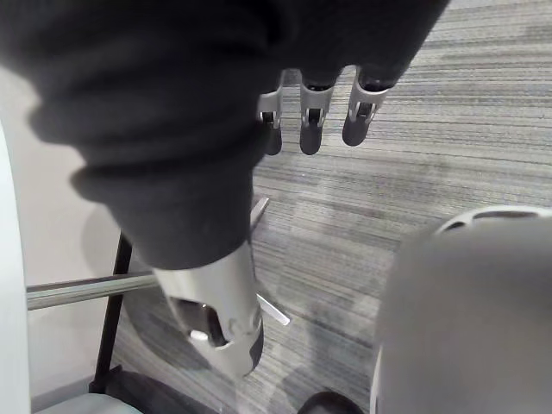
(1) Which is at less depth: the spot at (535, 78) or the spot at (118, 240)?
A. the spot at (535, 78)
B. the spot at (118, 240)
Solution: A.
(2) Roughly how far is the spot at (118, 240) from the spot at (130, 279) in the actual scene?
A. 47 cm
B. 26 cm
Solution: A.
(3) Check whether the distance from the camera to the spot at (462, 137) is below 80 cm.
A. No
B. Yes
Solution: B.
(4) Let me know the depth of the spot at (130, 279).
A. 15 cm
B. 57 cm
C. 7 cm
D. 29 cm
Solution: B.
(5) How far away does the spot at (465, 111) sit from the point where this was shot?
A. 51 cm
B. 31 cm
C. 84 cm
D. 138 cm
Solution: A.
